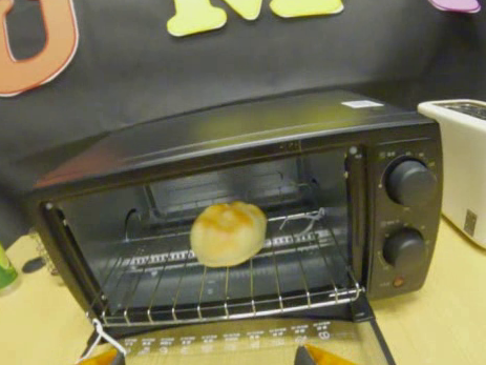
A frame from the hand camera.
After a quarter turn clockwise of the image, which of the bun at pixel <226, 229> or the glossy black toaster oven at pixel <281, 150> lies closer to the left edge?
the bun
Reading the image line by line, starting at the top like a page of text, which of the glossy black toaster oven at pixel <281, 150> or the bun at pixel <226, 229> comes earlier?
the glossy black toaster oven
